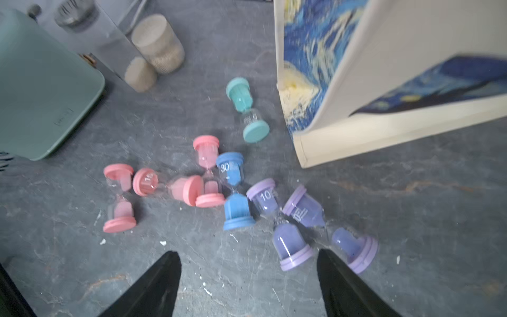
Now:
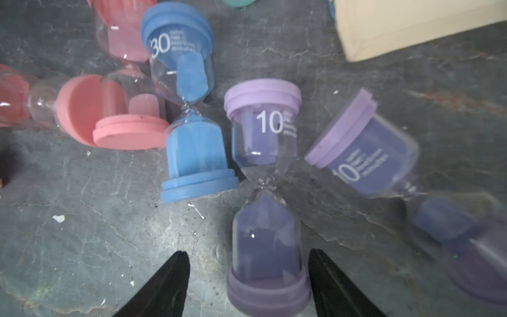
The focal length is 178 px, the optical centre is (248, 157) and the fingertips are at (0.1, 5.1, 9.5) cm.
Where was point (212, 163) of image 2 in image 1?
[244, 213]
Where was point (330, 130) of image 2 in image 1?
[288, 199]
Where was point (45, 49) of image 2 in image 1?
[162, 157]
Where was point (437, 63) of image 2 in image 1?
[340, 169]
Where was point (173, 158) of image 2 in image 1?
[229, 211]
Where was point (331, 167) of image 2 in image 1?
[291, 215]
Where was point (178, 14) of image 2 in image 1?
[232, 156]
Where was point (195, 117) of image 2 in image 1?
[236, 194]
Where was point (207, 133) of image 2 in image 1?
[242, 200]
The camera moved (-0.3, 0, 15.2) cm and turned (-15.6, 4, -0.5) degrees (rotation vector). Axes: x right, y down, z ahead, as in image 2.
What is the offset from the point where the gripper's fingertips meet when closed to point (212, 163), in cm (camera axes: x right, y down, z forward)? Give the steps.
Match in image 1: (244, 213)
Lens distortion: small
Corrected for the turn = (244, 213) rotated by (15.6, -4, 0.5) degrees = (232, 163)
Shift in x = 232 - 212 = 20 px
Pixels from centre = 232 - 248 = -16 px
Depth = (focal length × move right - pixels from centre × move ahead) / shift = (178 × (-0.3) - (-16) × 15.2) / 20 = (-53.4 - (-243.2)) / 20 = 189.8 / 20 = 9.5 cm
Right of the camera = (x - centre x) × depth / focal length = (212 - 248) × 9.5 / 178 = -1.9 cm
Down from the camera = (y - centre y) × depth / focal length = (163 - 157) × 9.5 / 178 = 0.3 cm
From the fingertips = (right, down, depth) - fingertips = (-1.9, 0.3, 9.5) - (0.1, 5.1, 9.5) = (-2.0, -4.8, 0.0) cm
Between the fingers? no
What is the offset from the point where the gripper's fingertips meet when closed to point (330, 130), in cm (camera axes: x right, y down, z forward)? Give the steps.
Match in image 1: (288, 199)
Lens distortion: small
Corrected for the turn = (288, 199) rotated by (15.6, -4, 0.5) degrees = (274, 150)
Shift in x = 274 - 330 = -56 px
Pixels from centre = 274 - 248 = 26 px
Depth = (focal length × move right - pixels from centre × move ahead) / shift = (178 × (-0.3) - 26 × 15.2) / (-56) = (-53.4 - 395.2) / (-56) = -448.6 / (-56) = 8.0 cm
Right of the camera = (x - centre x) × depth / focal length = (330 - 248) × 8.0 / 178 = 3.7 cm
Down from the camera = (y - centre y) × depth / focal length = (130 - 157) × 8.0 / 178 = -1.2 cm
From the fingertips = (right, down, depth) - fingertips = (3.7, -1.2, 8.0) - (0.1, 5.1, 9.5) = (3.6, -6.3, -1.5) cm
Between the fingers? no
